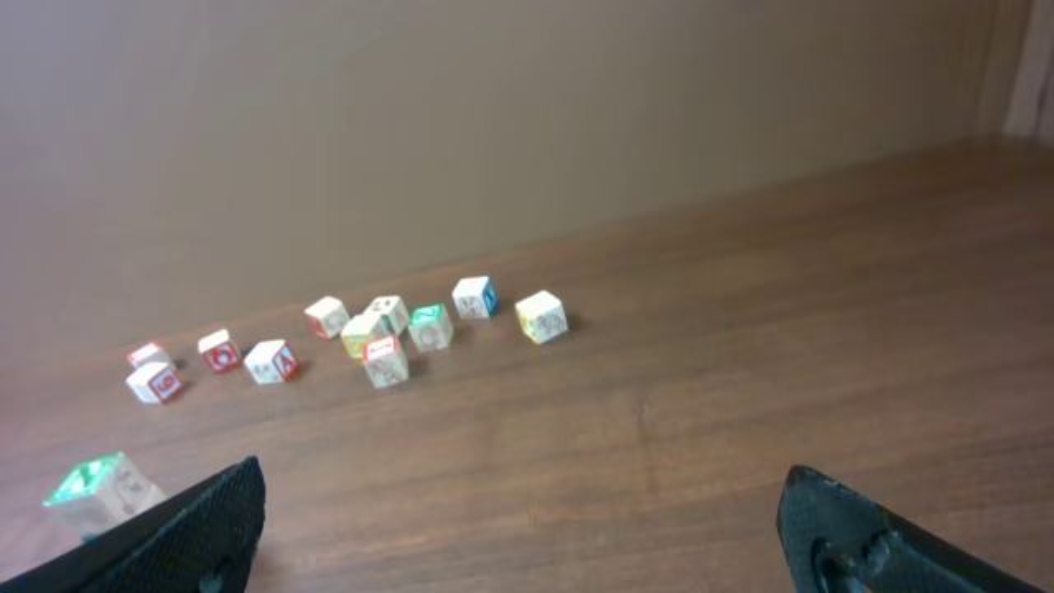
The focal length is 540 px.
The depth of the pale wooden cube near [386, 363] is 0.450m.
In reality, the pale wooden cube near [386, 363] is 0.033m wide.
